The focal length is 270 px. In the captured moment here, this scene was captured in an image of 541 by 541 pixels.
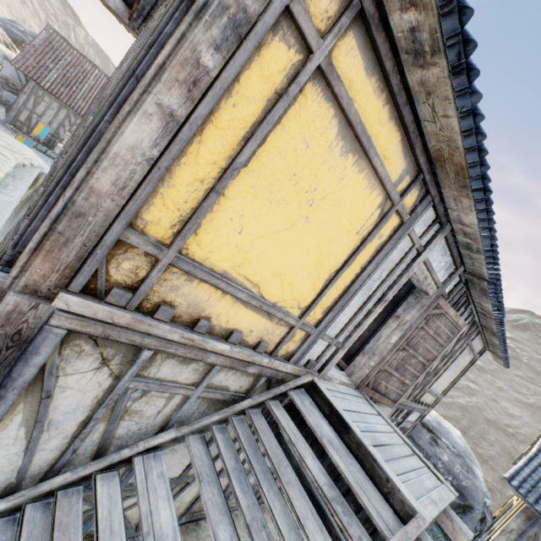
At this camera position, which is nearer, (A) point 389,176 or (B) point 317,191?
(B) point 317,191

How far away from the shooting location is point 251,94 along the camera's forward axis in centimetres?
179

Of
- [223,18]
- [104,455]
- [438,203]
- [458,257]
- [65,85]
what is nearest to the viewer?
[223,18]

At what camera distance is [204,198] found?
196cm

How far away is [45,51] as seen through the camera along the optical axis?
1573cm

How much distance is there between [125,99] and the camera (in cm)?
166

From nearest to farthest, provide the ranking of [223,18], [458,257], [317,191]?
[223,18] < [317,191] < [458,257]

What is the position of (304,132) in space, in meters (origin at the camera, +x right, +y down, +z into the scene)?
(0.27, -1.07, 2.10)

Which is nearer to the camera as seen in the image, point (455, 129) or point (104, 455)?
point (455, 129)

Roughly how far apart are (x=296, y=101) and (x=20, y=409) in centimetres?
304

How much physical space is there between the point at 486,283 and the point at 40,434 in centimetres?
582

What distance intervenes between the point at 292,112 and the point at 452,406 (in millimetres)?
46873

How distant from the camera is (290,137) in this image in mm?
2066

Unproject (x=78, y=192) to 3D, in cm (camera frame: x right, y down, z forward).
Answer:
(-112, -46, 158)

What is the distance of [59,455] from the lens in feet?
7.80

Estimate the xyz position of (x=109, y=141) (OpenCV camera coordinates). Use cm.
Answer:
(-92, -73, 154)

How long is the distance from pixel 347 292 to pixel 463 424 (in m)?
43.7

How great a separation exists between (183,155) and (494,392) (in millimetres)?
63122

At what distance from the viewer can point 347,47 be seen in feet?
6.42

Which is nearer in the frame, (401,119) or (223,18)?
(223,18)

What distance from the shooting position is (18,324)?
1.70 meters

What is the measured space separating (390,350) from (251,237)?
3806 mm

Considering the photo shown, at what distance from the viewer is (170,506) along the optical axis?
2359mm
